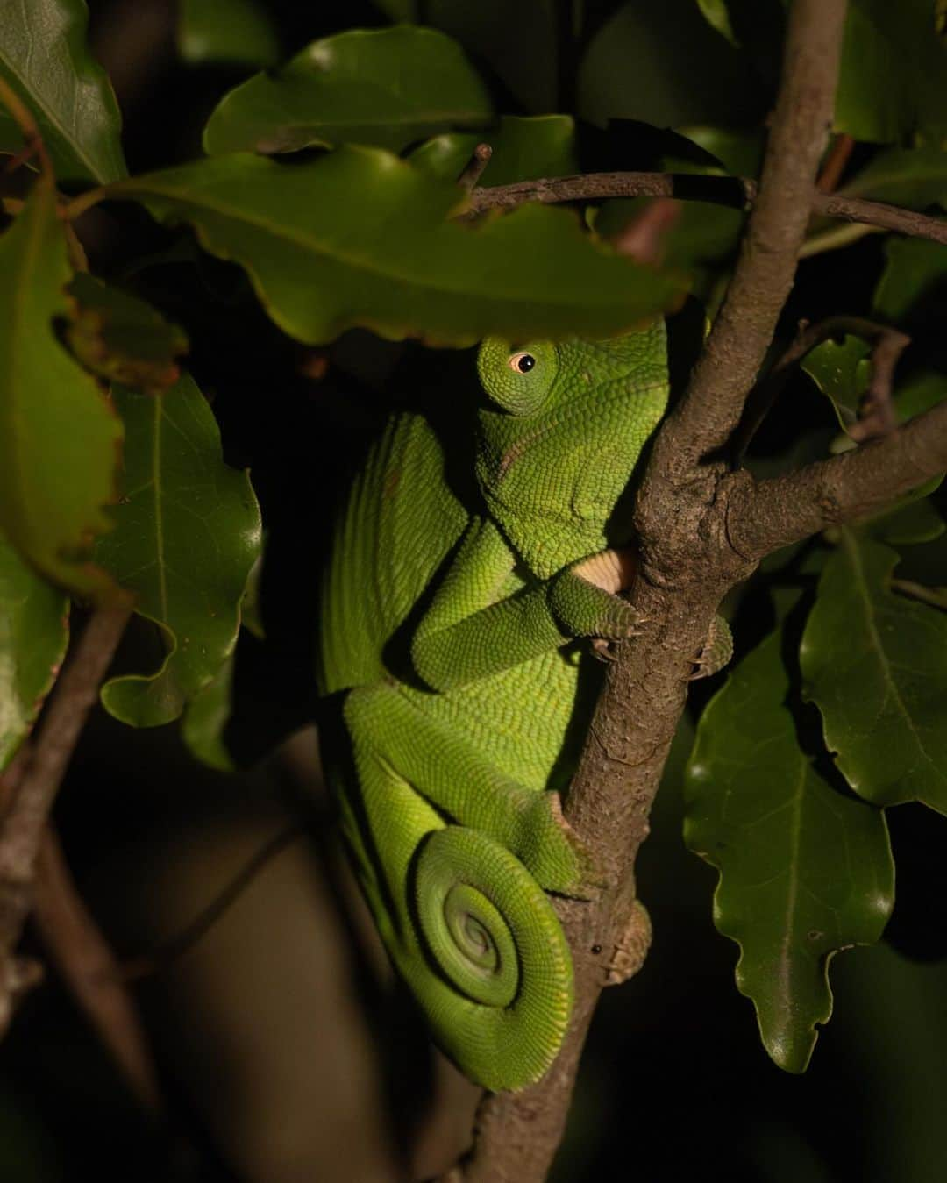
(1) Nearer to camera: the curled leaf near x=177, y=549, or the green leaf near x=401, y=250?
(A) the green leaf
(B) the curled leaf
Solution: (A) the green leaf
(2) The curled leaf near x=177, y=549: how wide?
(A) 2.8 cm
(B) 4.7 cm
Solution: (A) 2.8 cm
